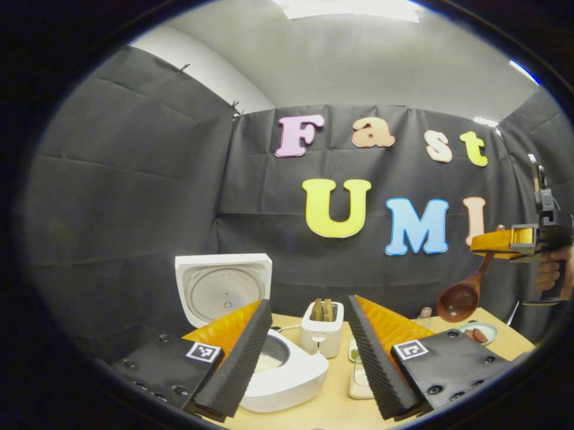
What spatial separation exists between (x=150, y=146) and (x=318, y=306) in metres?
1.07

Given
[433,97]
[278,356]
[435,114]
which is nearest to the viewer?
[278,356]

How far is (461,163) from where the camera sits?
0.75 metres

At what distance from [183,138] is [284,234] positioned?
2.754 feet

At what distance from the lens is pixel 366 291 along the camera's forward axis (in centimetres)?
83.7

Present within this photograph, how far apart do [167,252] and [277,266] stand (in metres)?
0.58

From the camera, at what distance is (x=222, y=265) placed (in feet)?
1.29

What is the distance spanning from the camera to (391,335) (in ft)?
0.25

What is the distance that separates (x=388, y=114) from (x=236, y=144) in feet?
3.44

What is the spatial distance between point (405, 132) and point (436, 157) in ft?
0.83

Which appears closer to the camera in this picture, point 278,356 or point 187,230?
point 278,356

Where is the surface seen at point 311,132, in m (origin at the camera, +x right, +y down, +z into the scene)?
(0.140, -0.581, 1.078)

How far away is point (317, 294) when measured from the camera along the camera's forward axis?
906mm

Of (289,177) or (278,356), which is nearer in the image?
(278,356)

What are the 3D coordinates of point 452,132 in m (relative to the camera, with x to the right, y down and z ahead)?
(1.070, -0.639, 0.777)

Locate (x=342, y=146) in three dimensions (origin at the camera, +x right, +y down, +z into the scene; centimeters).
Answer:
(31.6, -45.4, 100.7)

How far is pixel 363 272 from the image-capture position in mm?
862

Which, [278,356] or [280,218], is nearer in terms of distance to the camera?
[278,356]

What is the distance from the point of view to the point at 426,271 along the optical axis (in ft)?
2.46

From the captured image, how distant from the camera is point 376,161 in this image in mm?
935

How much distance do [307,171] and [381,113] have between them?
2.265 feet

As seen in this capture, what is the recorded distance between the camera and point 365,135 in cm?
97.6

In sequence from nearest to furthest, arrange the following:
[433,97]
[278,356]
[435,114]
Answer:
[278,356] < [435,114] < [433,97]
